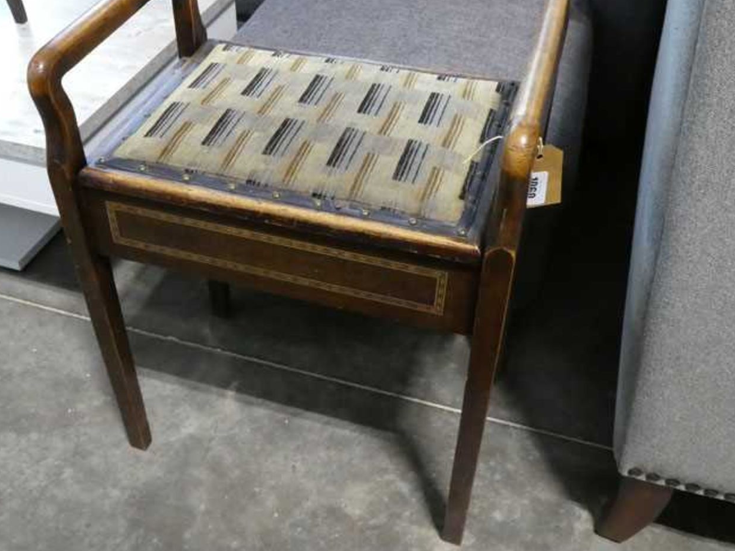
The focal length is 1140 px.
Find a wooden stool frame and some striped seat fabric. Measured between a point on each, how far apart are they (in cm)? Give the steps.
Wooden stool frame: pixel (277, 225), depth ≈ 125.9 cm
Striped seat fabric: pixel (325, 134), depth ≈ 134.2 cm
Gap in the image plane ≈ 12.4 cm
Depth gap = 134.2 - 125.9 = 8.3 cm
Distance = √(gap in the image plane² + depth gap²) = √(12.4² + 8.3²) = 14.9 cm
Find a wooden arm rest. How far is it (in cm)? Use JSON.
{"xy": [528, 124], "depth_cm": 111.5}
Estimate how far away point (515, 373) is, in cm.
177.0
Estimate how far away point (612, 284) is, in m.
1.931
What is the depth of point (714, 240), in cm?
113.8
